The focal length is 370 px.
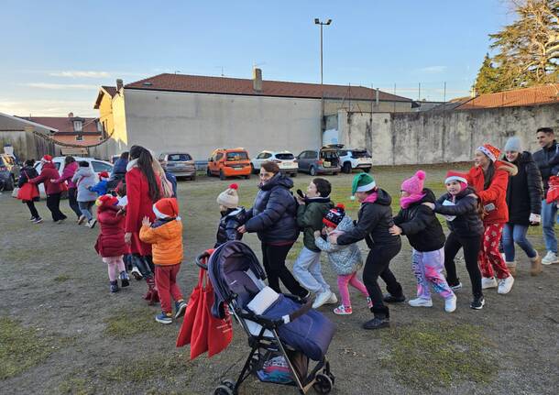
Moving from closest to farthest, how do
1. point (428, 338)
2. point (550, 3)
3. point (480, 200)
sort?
point (428, 338)
point (480, 200)
point (550, 3)

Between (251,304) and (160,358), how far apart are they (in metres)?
1.16

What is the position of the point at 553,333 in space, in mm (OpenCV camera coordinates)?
(2539, 1259, 3475)

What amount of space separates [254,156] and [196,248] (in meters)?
22.9

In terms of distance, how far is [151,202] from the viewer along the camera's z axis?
13.6 ft

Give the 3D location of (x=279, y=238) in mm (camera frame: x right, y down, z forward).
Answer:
(5, 429, 3896)

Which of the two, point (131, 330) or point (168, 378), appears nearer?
point (168, 378)

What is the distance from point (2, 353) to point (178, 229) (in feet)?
6.10

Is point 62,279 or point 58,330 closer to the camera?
point 58,330

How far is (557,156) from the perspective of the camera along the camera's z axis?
5199mm

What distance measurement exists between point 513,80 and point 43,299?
26155 millimetres

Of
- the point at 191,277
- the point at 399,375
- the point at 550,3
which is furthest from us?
the point at 550,3

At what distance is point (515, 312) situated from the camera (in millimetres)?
3938

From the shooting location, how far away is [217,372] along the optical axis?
298cm

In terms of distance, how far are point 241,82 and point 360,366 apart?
32068mm

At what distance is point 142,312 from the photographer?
416 centimetres

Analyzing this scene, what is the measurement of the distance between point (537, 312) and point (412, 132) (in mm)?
24256

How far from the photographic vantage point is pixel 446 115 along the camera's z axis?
25.9 m

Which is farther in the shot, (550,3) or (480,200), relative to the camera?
(550,3)

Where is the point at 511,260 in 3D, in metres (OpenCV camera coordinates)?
(3.12, 0.85, 5.02)

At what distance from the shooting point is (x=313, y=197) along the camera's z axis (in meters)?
3.90

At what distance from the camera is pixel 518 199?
4812mm

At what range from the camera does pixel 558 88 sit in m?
22.8
